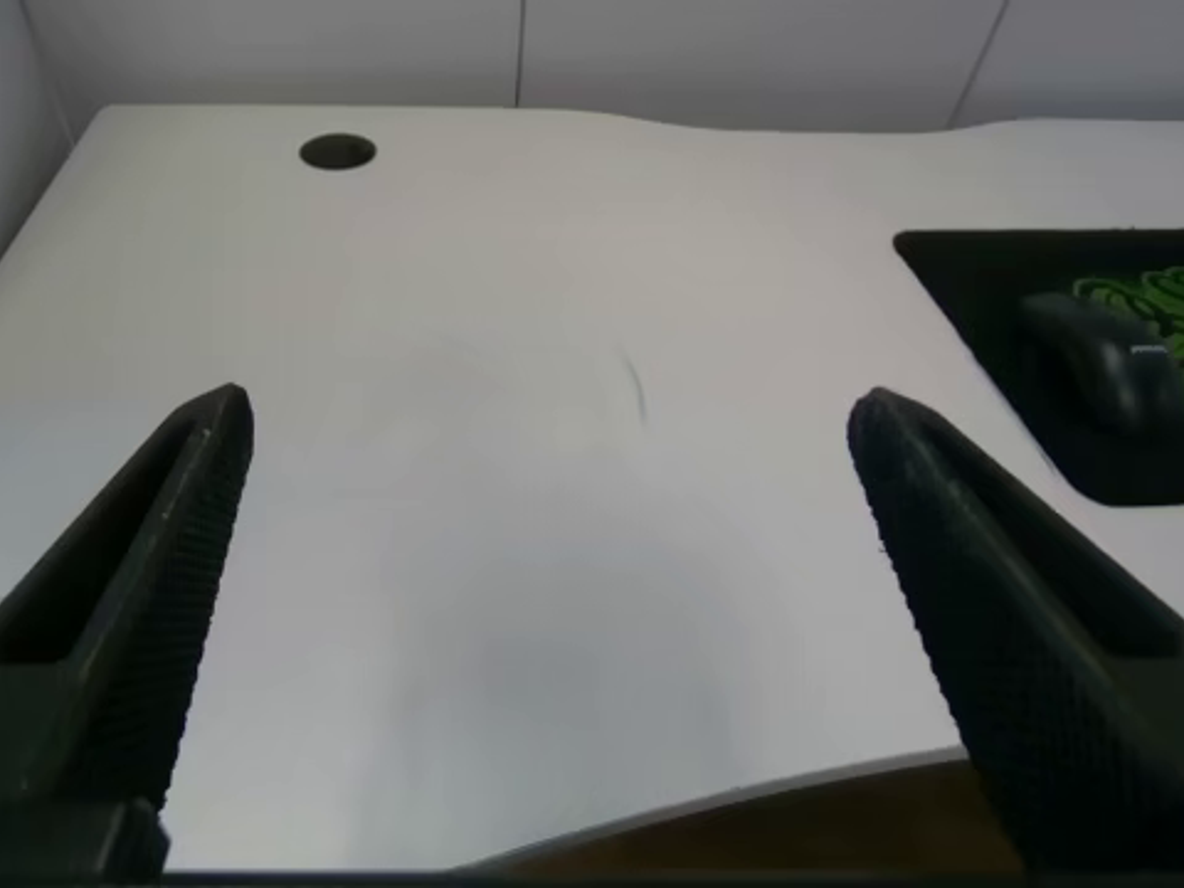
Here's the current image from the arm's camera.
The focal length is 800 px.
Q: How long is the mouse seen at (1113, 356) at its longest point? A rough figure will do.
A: 10 centimeters
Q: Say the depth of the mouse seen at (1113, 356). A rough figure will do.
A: 43 centimeters
